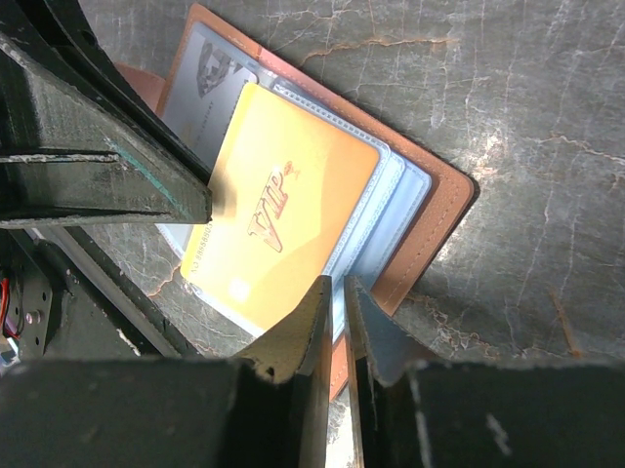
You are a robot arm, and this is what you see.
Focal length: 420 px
| viewer distance to the surface at <128, 33> | 241 millimeters |
| far object the surface at <221, 65> vs the surface at <270, 247> | The surface at <221, 65> |
| straight-line distance the surface at <164, 96> to the surface at <451, 37> | 146 millimeters |
| distant one of the surface at <304, 224>, the surface at <164, 96> | The surface at <164, 96> |
